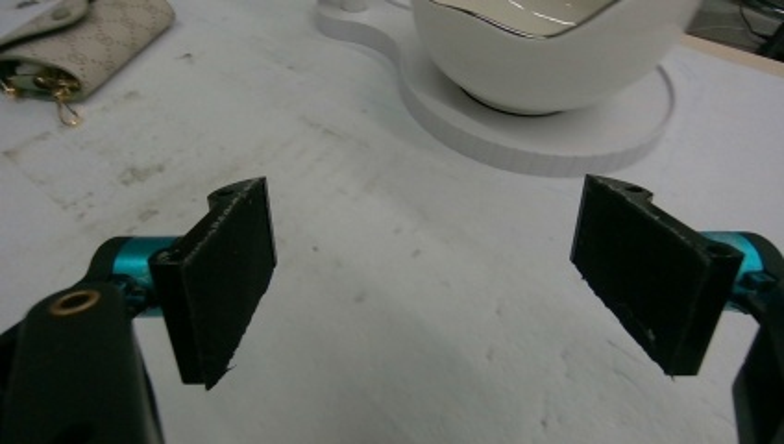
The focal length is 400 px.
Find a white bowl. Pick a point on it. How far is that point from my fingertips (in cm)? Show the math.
Where the fingertips would meet: at (423, 245), depth ≈ 11.2 cm
White bowl: at (540, 56), depth ≈ 16.6 cm
Ahead = object depth − fingertip depth = 16.6 − 11.2 = 5.4 cm
Right of the fingertips ≈ 5.3 cm
Down from the fingertips ≈ -7.5 cm
Total distance = √(ahead² + right² + down²) = √(5.4² + 5.3² + (-7.5)²) = 10.7 cm
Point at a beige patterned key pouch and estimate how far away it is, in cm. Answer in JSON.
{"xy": [69, 49], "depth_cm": 23.4}
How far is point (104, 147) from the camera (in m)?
0.22
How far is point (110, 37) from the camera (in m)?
0.25
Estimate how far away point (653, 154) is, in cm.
22.2
